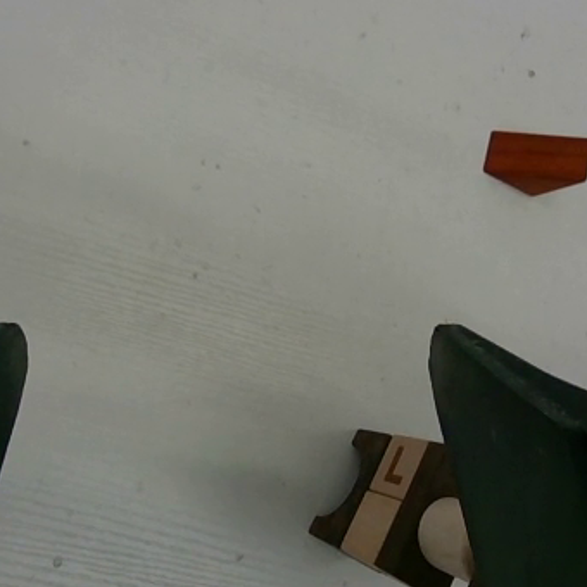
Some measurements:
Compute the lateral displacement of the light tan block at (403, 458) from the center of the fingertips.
0.077 meters to the right
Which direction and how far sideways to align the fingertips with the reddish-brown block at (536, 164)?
0.181 meters to the right
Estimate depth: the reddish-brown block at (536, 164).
~0.412 meters
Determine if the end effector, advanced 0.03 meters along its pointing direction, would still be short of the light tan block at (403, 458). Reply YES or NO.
YES
